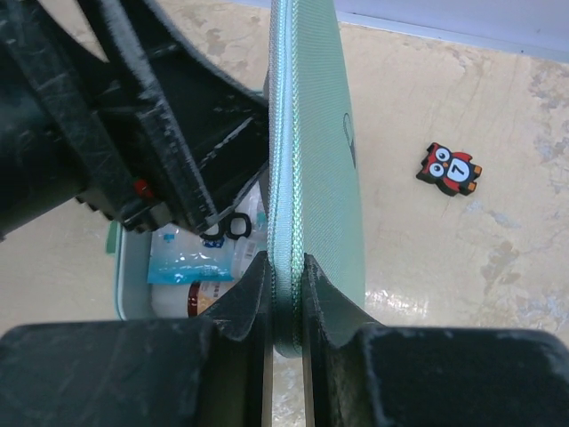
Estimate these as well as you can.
[request] What is the distance between the surface at column 164, row 181 and the surface at column 394, row 183, measured point to point? Use a full sentence.
[reply] The vector from the surface at column 164, row 181 to the surface at column 394, row 183 has a length of 36.5 centimetres.
[request] How long would a straight line from the surface at column 500, row 113 to the surface at column 369, row 309 be? Use a full sentence.
[reply] The Euclidean distance from the surface at column 500, row 113 to the surface at column 369, row 309 measures 32.7 centimetres.
[request] I need to know which of the surface at column 369, row 309 and the surface at column 447, row 75 is farther from the camera. Use a full sentence.
[reply] As for the surface at column 369, row 309 and the surface at column 447, row 75, the farther away is the surface at column 447, row 75.
[request] Find the distance between the surface at column 486, row 91 and the camera. Use a full sentence.
[reply] The range from the camera to the surface at column 486, row 91 is 48.6 centimetres.
[request] How far are the surface at column 447, row 75 and the surface at column 486, row 91 from each other? Use a full sentence.
[reply] A string stretched from the surface at column 447, row 75 to the surface at column 486, row 91 would measure 5.9 centimetres.
[request] I want to know how far the surface at column 394, row 183 is from the camera. Use a full sentence.
[reply] Relative to the camera, the surface at column 394, row 183 sits at a depth of 44.5 centimetres.
